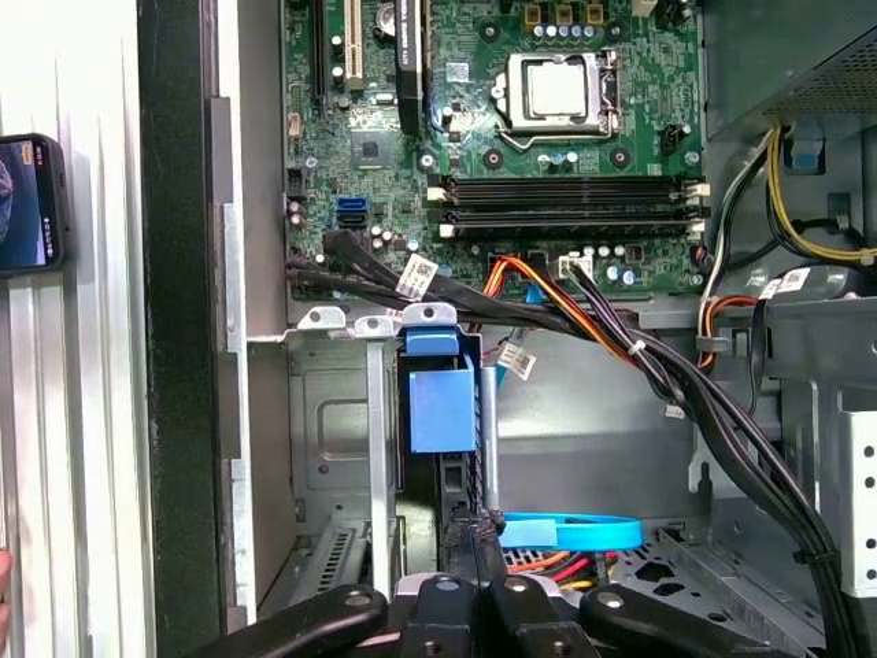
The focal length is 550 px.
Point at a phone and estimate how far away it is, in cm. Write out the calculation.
Pixel: (32, 158)
Opposite edges: (33, 135), (33, 272)
Span in pixels = 272 - 135 = 137 px
Real span ≈ 7.9 cm
Depth = focal length · real span / span in pixels = 550 · 7.9 / 137 = 31.7 cm
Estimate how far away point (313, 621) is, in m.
0.10
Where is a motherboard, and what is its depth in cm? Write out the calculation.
Pixel: (463, 133)
Opposite edges: (288, 147), (700, 147)
Span in pixels = 700 - 288 = 412 px
Real span ≈ 24.2 cm
Depth = focal length · real span / span in pixels = 550 · 24.2 / 412 = 32.3 cm
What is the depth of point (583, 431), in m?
0.34
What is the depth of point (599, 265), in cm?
31.2
